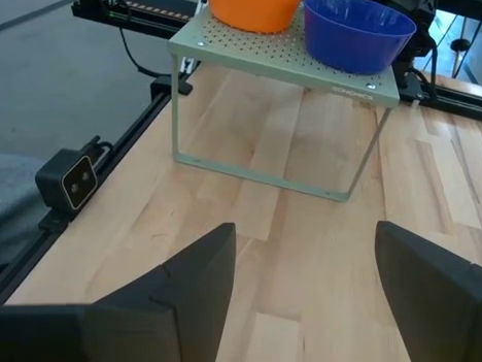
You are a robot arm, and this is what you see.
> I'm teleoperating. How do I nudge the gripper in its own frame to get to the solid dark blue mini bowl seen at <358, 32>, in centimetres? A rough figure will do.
6 to the right, 7 up, 23 forward
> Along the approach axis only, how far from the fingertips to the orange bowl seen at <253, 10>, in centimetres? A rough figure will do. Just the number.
29
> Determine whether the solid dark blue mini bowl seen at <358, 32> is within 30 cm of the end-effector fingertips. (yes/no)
Yes.
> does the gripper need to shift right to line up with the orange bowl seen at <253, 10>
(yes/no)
No.
